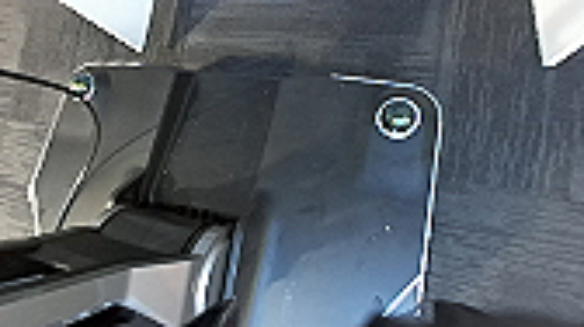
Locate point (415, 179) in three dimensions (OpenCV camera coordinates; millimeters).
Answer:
(172, 17, 395)

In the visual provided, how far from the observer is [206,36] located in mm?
823

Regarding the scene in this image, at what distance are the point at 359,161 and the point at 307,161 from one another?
0.073 m

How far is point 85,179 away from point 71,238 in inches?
8.94

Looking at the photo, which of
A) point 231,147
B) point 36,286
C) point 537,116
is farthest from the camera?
point 537,116

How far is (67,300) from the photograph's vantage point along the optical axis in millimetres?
218

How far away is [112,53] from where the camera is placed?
89.3cm

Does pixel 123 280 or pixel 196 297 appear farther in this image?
pixel 196 297

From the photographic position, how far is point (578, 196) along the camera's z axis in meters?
0.576

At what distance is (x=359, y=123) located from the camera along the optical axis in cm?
42.9

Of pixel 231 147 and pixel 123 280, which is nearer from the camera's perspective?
pixel 123 280

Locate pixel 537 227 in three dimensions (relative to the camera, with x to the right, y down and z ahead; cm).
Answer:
(49.7, 12.1, 59.1)

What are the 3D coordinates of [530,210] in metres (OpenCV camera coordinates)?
(0.488, 0.088, 0.597)

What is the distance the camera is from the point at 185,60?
833 mm

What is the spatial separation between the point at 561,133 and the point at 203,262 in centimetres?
70.8

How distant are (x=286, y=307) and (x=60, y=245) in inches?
10.59

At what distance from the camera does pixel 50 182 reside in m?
0.541

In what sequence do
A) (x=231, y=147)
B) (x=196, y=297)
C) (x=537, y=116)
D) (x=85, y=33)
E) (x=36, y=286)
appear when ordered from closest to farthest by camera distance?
(x=36, y=286), (x=196, y=297), (x=231, y=147), (x=537, y=116), (x=85, y=33)

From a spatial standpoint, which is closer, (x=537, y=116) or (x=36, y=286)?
(x=36, y=286)

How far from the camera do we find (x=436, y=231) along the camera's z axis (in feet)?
2.074

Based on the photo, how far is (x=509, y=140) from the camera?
0.618 metres

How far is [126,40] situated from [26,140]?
50.7cm

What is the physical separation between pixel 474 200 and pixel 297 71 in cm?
48.8
